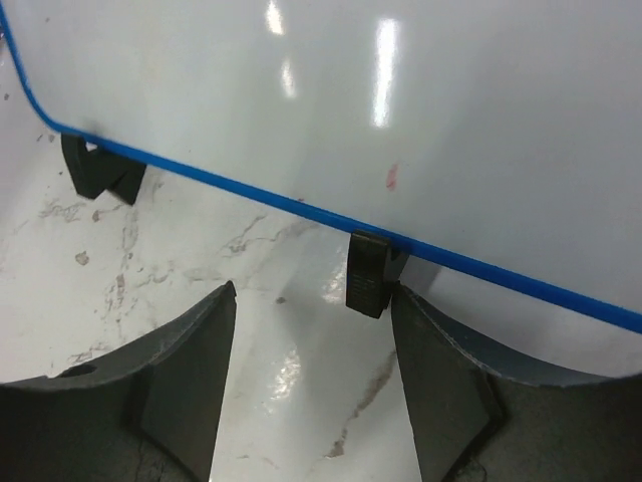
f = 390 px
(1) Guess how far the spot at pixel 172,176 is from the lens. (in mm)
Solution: 206
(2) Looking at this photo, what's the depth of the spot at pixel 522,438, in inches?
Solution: 2.3
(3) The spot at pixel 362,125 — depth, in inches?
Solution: 6.7
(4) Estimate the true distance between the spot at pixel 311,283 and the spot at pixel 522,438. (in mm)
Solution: 117
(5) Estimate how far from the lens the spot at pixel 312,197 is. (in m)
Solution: 0.174
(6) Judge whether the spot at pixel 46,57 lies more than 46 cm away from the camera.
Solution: Nope
